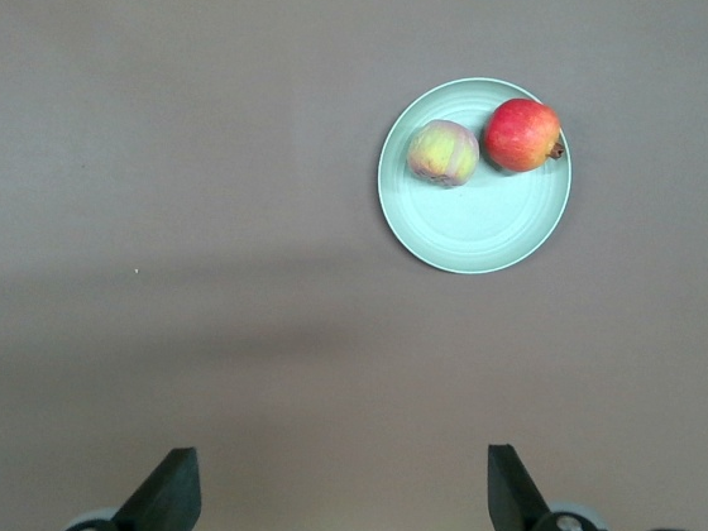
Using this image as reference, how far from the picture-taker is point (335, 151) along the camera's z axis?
0.590 meters

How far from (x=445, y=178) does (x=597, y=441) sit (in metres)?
0.409

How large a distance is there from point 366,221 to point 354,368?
18.9 cm

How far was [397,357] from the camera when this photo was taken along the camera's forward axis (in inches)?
24.59

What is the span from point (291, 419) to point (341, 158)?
0.343 m

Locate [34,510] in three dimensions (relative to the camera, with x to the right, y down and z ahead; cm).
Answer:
(-44.6, 34.2, 69.1)

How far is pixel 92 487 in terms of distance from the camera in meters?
0.680

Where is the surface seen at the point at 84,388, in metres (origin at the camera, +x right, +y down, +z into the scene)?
(-0.358, 0.164, 0.658)

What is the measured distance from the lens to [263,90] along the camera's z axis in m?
0.584

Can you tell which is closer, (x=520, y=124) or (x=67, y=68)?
(x=520, y=124)

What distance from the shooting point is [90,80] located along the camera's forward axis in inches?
23.43

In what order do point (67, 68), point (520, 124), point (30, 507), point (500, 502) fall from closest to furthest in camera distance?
point (500, 502)
point (520, 124)
point (67, 68)
point (30, 507)

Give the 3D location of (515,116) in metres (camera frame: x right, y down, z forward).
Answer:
(0.170, -0.157, 0.511)

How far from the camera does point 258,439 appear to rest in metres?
0.654

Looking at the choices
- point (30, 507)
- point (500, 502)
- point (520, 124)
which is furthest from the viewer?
point (30, 507)

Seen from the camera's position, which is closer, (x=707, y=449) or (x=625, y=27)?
(x=625, y=27)

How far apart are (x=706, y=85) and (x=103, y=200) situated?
0.734 meters

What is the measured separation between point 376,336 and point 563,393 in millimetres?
255

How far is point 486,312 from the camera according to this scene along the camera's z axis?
0.609 meters

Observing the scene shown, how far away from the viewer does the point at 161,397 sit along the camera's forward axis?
65.3 cm

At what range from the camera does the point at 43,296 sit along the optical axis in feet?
2.103

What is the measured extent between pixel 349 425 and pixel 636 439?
1.248ft

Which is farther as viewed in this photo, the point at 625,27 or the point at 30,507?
the point at 30,507
